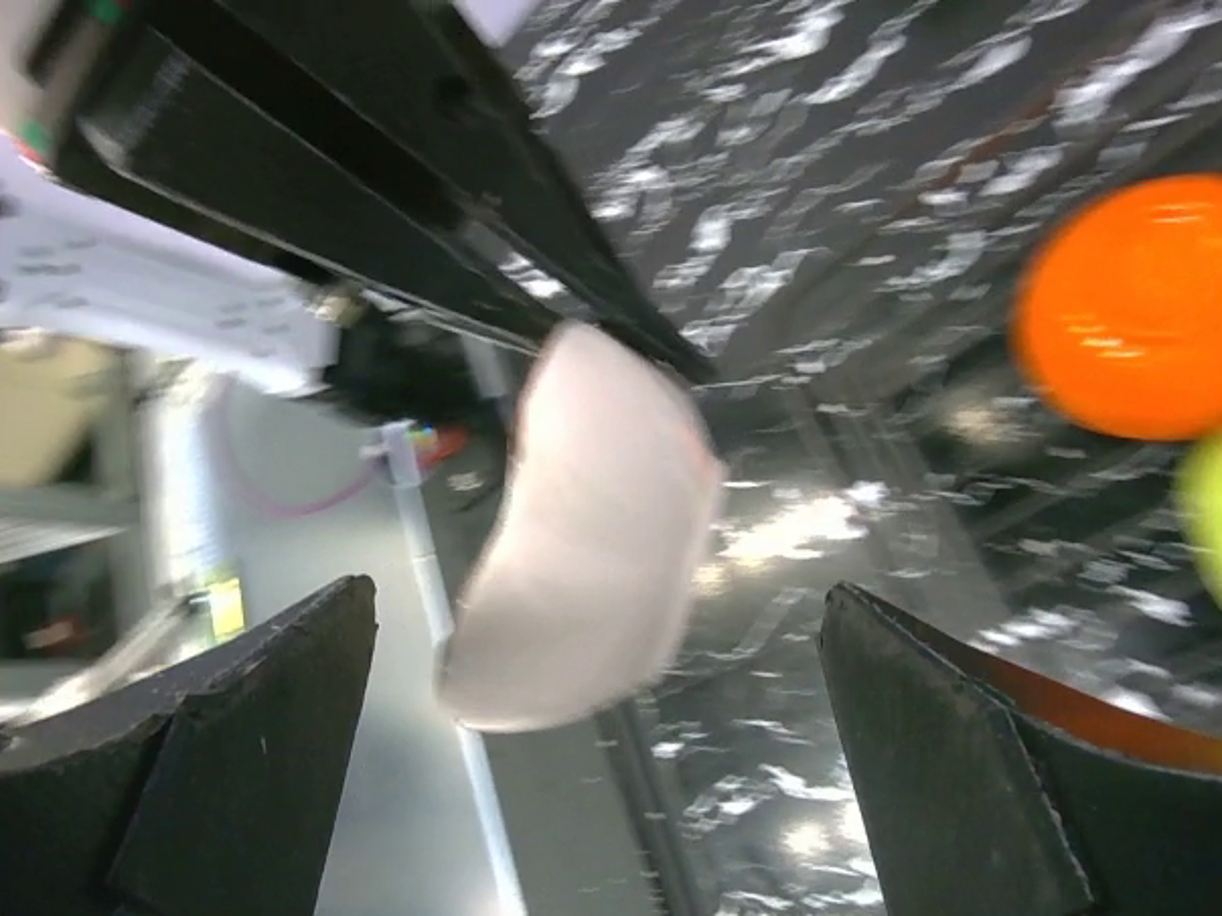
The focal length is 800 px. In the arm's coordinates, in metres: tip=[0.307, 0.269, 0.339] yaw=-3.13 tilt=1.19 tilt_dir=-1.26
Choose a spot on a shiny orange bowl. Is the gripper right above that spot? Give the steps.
Shiny orange bowl: pixel (1127, 329)
Where the gripper would land: (592, 598)
Gap right in the image ~ 0.086 m
Gap up in the image ~ 0.121 m
Image right, in the arm's axes = (cos(yaw), sin(yaw)) = (cos(-3.13), sin(-3.13)) = (-1.000, -0.012)
Image up, in the arm's axes = (-sin(yaw), cos(yaw)) = (0.012, -1.000)
Move = gap right * image right + gap up * image up = 0.086 * (-1.000, -0.012) + 0.121 * (0.012, -1.000) = (-0.085, -0.122) m
New position = tip + move = (0.307, 0.269) + (-0.085, -0.122) = (0.222, 0.147) m
Length of the move = sqrt((-0.085)**2 + (-0.122)**2) = 0.149 m
Lined up (within 0.02 m)? 0.149 >= 0.02, so no
